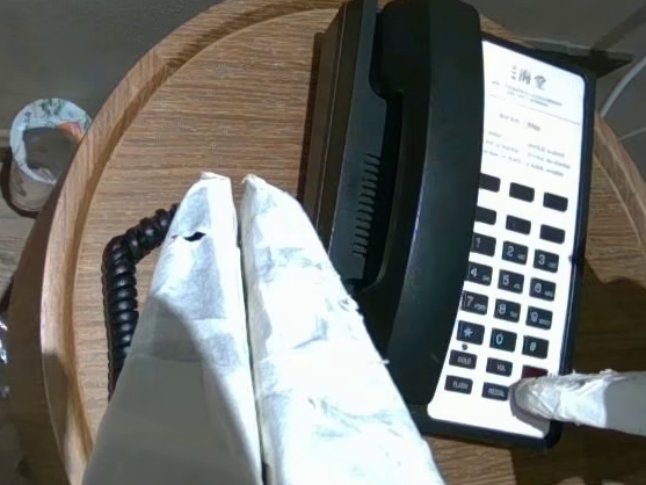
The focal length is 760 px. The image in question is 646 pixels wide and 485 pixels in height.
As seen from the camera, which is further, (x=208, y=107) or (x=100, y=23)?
(x=100, y=23)

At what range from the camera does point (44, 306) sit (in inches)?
13.21

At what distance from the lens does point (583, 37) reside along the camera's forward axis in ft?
2.55

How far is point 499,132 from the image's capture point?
426mm

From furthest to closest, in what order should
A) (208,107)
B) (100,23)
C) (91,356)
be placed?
(100,23) → (208,107) → (91,356)

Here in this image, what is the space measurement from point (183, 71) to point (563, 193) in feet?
0.71

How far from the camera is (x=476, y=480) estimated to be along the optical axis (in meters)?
0.44

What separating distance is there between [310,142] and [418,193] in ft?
0.30

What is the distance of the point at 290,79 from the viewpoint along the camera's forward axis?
1.447ft

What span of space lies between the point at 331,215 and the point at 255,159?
65 millimetres

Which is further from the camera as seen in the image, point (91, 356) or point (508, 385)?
point (508, 385)

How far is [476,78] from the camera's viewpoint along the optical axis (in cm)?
38.1

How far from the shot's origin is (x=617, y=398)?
377mm

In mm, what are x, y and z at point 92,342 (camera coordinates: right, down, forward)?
(-110, 48, 346)

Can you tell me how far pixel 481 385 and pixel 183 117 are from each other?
0.690 feet

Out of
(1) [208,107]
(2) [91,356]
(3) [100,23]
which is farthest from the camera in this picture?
(3) [100,23]

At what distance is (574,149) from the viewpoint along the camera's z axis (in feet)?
1.46

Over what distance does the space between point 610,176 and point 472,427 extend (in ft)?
0.68

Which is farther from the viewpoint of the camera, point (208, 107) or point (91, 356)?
point (208, 107)

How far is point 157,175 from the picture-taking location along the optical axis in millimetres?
386

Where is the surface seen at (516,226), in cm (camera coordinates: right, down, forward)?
(9.9, -0.9, 42.4)

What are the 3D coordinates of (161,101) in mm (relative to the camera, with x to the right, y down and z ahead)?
(-87, -77, 398)

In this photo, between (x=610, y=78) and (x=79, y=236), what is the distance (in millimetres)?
694
